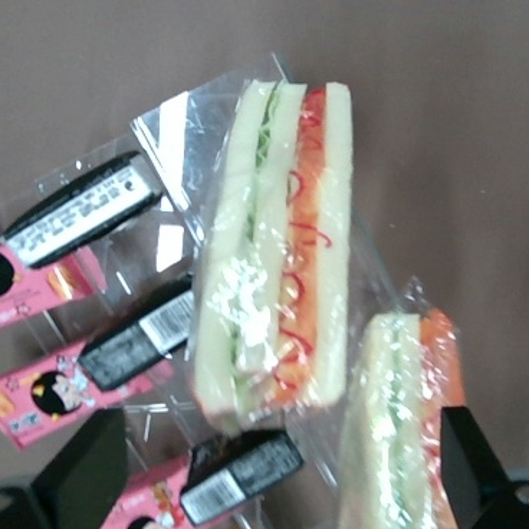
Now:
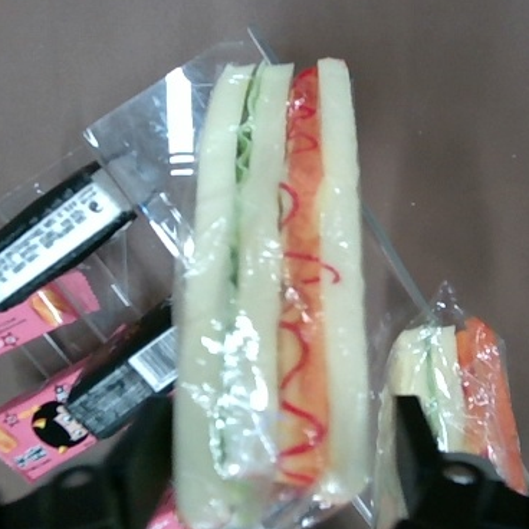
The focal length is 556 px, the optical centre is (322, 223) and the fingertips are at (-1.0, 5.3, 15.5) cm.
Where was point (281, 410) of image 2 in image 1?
[279, 332]
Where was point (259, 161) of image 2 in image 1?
[274, 153]
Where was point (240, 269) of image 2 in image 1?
[255, 229]
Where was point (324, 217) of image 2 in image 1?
[323, 199]
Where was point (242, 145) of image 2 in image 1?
[262, 140]
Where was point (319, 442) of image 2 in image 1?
[307, 356]
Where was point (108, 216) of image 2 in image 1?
[139, 195]
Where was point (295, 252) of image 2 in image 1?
[298, 222]
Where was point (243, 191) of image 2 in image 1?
[261, 174]
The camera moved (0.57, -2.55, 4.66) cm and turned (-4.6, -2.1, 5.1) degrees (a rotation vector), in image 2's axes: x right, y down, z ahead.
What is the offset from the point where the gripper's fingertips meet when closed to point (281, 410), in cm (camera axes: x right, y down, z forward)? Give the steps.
Match in image 1: (279, 332)
Lens distortion: small
With the camera's turn undone = (279, 332) rotated by (4.6, 2.1, -5.1) degrees = (308, 289)
Disparity in y = 289 − 410 = -121 px
Pixels from centre = 289 − 223 = 66 px
Depth = (focal length × move down − pixels from centre × move ahead) ÷ disparity = (556 × (-2.55) − 66 × 4.66) ÷ (-121) = (-1417.8 − 307.56) ÷ (-121) = -1725.36 ÷ (-121) = 14.3 cm
Right of the camera = (x − centre x) × depth ÷ focal length = (281 − 322) × 14.3 ÷ 556 = -1.1 cm
Down from the camera = (y − centre y) × depth ÷ focal length = (410 − 223) × 14.3 ÷ 556 = 4.8 cm
Offset = (right, down, depth) − fingertips = (-1.1, 4.8, 14.3) − (-1.0, 5.3, 15.5) = (-0.1, -0.5, -1.2) cm
Between the fingers? yes
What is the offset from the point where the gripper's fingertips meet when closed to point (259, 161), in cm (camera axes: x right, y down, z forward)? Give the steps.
Match in image 1: (274, 153)
Lens distortion: small
With the camera's turn undone = (274, 153) rotated by (4.6, 2.1, -5.1) degrees = (286, 111)
Disparity in y = 111 − 161 = -50 px
Pixels from centre = 111 − 223 = -112 px
Depth = (focal length × move down − pixels from centre × move ahead) ÷ disparity = (556 × (-2.55) − (-112) × 4.66) ÷ (-50) = (-1417.8 − (-521.92)) ÷ (-50) = -895.88 ÷ (-50) = 17.9 cm
Right of the camera = (x − centre x) × depth ÷ focal length = (259 − 322) × 17.9 ÷ 556 = -2.0 cm
Down from the camera = (y − centre y) × depth ÷ focal length = (161 − 223) × 17.9 ÷ 556 = -2.0 cm
Offset = (right, down, depth) − fingertips = (-2.0, -2.0, 17.9) − (-1.0, 5.3, 15.5) = (-1.0, -7.3, 2.4) cm
Between the fingers? no
